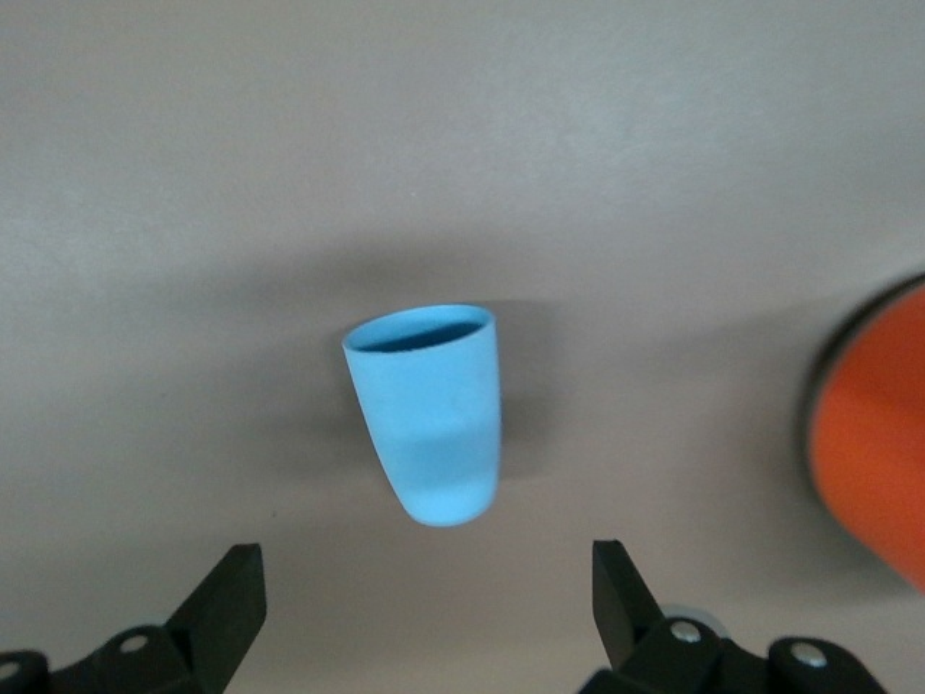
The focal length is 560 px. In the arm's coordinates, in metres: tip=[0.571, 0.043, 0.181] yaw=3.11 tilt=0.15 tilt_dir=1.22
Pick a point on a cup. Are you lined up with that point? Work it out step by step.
Cup: pixel (431, 421)
Where the gripper would land: (452, 410)
Error right in the picture ≈ -0.011 m
Error up in the picture ≈ -0.005 m
Picture right, in the arm's axes = (cos(yaw), sin(yaw)) = (cos(3.11), sin(3.11)) = (-1.000, 0.032)
Picture up, in the arm's axes = (-sin(yaw), cos(yaw)) = (-0.032, -1.000)
Move = error right × picture right + error up × picture up = -0.011 × (-1.000, 0.032) + (-0.005) × (-0.032, -1.000) = (0.011, 0.005) m
Target = tip + move = (0.571, 0.043) + (0.011, 0.005) = (0.582, 0.048) m
Distance to move = √(0.011² + 0.005²) = 0.012 m
Lined up (within 0.02 m)? 0.012 < 0.02, so yes
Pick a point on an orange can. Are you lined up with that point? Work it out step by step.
Orange can: pixel (875, 433)
Where the gripper would land: (452, 410)
Error right in the picture ≈ 0.203 m
Error up in the picture ≈ -0.010 m
Picture right, in the arm's axes = (cos(yaw), sin(yaw)) = (cos(3.11), sin(3.11)) = (-1.000, 0.032)
Picture up, in the arm's axes = (-sin(yaw), cos(yaw)) = (-0.032, -1.000)
Move = error right × picture right + error up × picture up = 0.203 × (-1.000, 0.032) + (-0.010) × (-0.032, -1.000) = (-0.203, 0.016) m
Target = tip + move = (0.571, 0.043) + (-0.203, 0.016) = (0.368, 0.059) m
Distance to move = √((-0.203)² + 0.016²) = 0.204 m
Lined up (within 0.02 m)? 0.204 ≥ 0.02, so no
